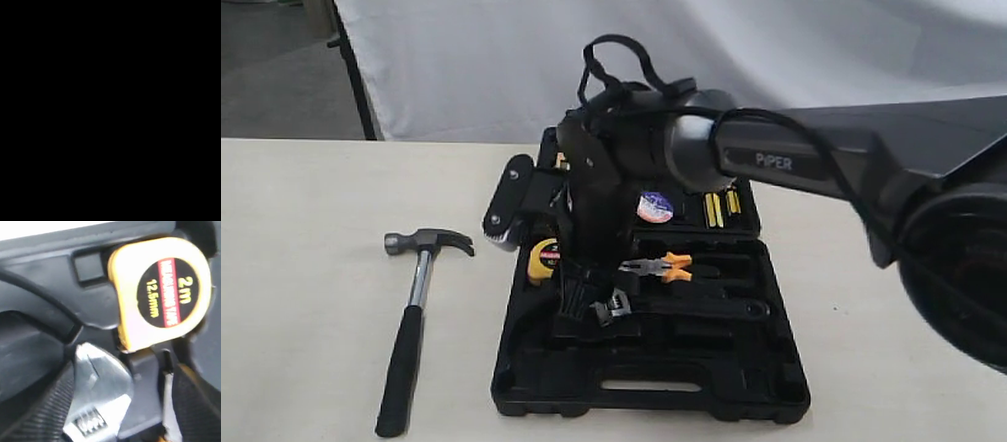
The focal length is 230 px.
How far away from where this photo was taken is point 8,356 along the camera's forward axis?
0.413ft

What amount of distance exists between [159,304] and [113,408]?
0.07 meters

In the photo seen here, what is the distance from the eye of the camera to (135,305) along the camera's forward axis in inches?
5.22

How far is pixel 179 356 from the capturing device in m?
0.17

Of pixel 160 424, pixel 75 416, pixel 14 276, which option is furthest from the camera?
pixel 160 424

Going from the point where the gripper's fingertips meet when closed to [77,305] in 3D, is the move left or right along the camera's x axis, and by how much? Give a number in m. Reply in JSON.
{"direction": "left", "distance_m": 0.024}

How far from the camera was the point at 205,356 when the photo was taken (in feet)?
0.53

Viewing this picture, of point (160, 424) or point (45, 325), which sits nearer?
point (45, 325)

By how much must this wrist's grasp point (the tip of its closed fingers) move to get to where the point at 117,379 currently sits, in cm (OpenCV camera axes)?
(-0.1, 0.1, 2.2)

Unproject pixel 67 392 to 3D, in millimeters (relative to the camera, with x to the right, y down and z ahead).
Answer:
(-20, 29, 110)

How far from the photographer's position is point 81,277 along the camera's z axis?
12.5 centimetres

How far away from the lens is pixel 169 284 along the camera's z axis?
0.14 m

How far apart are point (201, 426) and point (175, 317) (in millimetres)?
73

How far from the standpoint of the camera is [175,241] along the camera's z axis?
13.0cm

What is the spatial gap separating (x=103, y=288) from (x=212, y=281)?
0.245 feet

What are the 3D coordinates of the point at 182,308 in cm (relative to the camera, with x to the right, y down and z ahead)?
(4.6, -1.4, 14.2)

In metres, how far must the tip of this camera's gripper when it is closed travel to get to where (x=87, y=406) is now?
0.03

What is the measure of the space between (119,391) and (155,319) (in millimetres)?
51

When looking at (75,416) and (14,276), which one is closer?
(14,276)

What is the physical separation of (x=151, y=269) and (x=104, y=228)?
0.112ft

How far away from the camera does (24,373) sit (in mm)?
130

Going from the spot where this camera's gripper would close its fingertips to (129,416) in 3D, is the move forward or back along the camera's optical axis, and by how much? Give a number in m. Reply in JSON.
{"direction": "forward", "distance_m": 0.033}

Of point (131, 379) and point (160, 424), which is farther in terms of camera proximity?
point (160, 424)

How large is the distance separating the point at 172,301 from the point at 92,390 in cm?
7.3

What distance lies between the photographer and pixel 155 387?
0.514ft

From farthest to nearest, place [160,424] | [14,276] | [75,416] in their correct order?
[160,424] → [75,416] → [14,276]

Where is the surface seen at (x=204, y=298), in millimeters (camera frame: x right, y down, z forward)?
(61, -22, 145)
